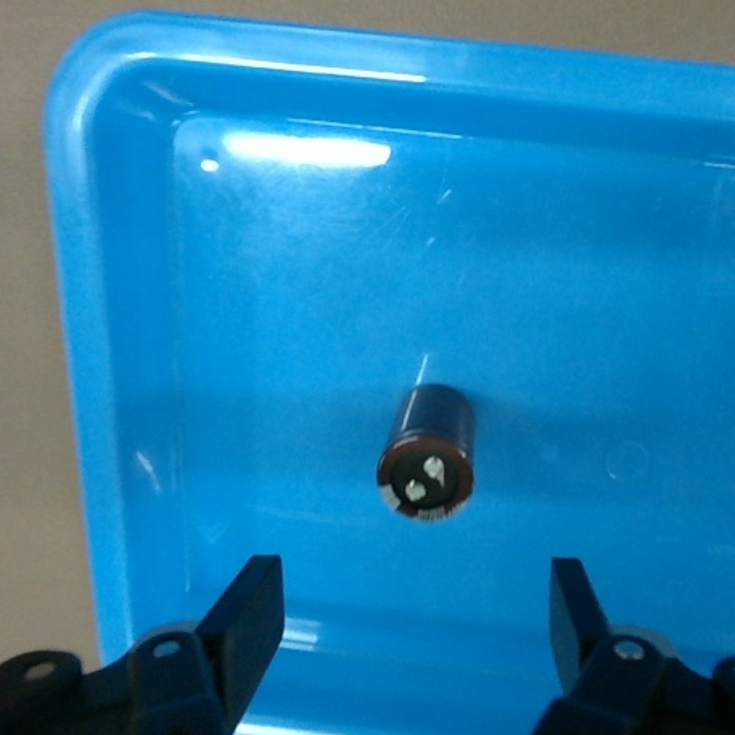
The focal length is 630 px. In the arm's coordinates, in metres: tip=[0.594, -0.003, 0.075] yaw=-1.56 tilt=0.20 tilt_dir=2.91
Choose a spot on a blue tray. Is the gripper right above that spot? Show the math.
Blue tray: pixel (706, 219)
Spot straight below the gripper: (436, 472)
Gap right in the image ≈ 0.093 m
Gap up in the image ≈ 0.094 m
Image right, in the arm's axes = (cos(yaw), sin(yaw)) = (cos(-1.56), sin(-1.56)) = (0.011, -1.000)
Image up, in the arm's axes = (-sin(yaw), cos(yaw)) = (1.000, 0.011)
Move = gap right × image right + gap up × image up = 0.093 × (0.011, -1.000) + 0.094 × (1.000, 0.011) = (0.095, -0.092) m
Target = tip + move = (0.594, -0.003) + (0.095, -0.092) = (0.689, -0.095) m
Distance to move = √(0.095² + (-0.092)²) = 0.132 m
Lined up (within 0.02 m)? 0.132 ≥ 0.02, so no
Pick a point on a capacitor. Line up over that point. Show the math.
Capacitor: pixel (428, 455)
Spot straight below the gripper: (436, 472)
Gap right in the image ≈ 0.001 m
Gap up in the image ≈ 0.028 m
Image right, in the arm's axes = (cos(yaw), sin(yaw)) = (cos(-1.56), sin(-1.56)) = (0.011, -1.000)
Image up, in the arm's axes = (-sin(yaw), cos(yaw)) = (1.000, 0.011)
Move = gap right × image right + gap up × image up = 0.001 × (0.011, -1.000) + 0.028 × (1.000, 0.011) = (0.028, -0.001) m
Target = tip + move = (0.594, -0.003) + (0.028, -0.001) = (0.622, -0.004) m
Distance to move = √(0.028² + (-0.001)²) = 0.028 m
Lined up to begin with (within 0.02 m)? 0.028 ≥ 0.02, so no
